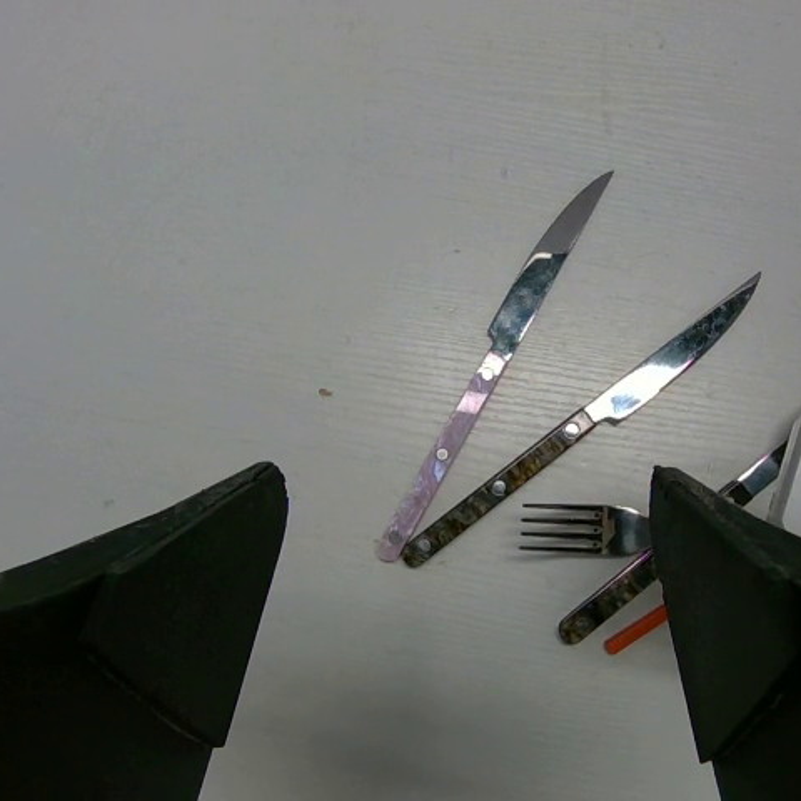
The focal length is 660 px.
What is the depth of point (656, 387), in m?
0.334
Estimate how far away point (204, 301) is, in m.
0.341
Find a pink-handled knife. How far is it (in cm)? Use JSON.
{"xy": [536, 279], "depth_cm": 34.4}
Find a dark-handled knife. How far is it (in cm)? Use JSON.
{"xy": [676, 357], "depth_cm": 33.6}
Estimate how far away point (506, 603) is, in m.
0.317
